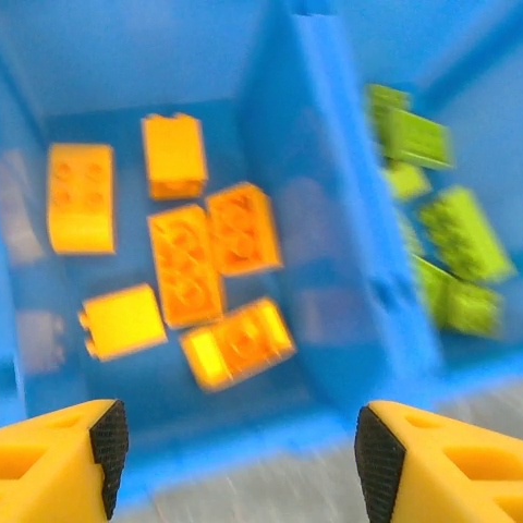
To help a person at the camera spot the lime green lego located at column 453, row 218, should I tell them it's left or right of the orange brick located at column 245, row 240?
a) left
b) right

b)

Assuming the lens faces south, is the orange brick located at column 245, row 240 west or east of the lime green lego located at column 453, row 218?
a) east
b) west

a)

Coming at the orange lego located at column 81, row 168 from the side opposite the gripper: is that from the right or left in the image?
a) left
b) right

a)

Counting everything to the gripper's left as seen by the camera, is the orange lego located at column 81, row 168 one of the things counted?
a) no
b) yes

b)

